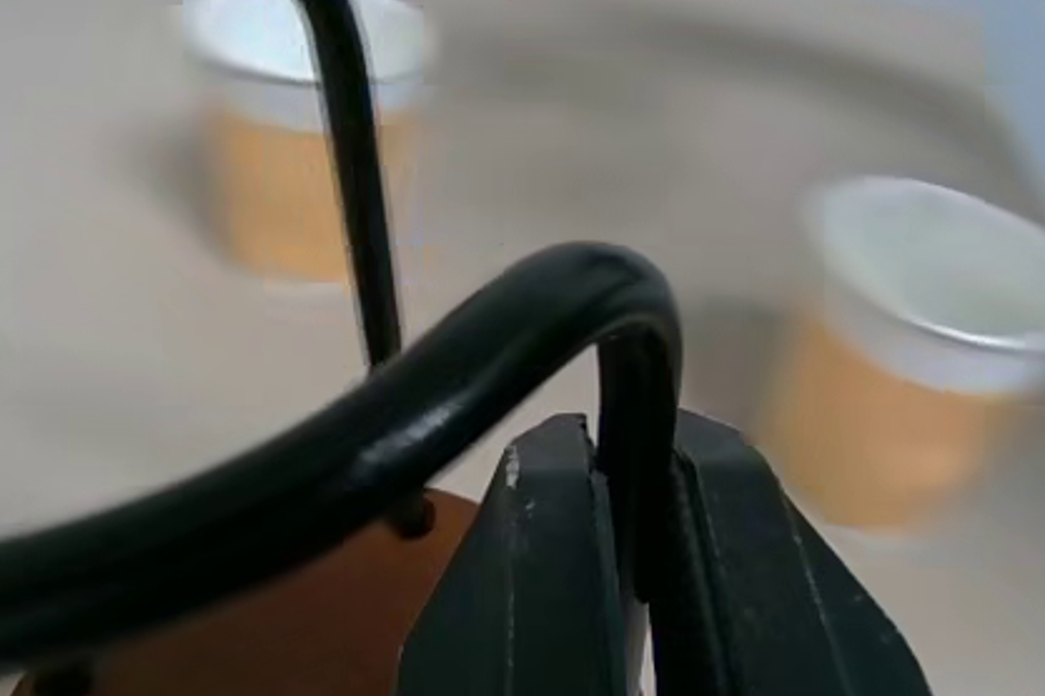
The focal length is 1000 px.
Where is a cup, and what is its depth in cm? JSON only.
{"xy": [880, 389], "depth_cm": 24.3}
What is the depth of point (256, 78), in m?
0.28
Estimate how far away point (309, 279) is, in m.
0.33
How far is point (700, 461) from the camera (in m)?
0.08
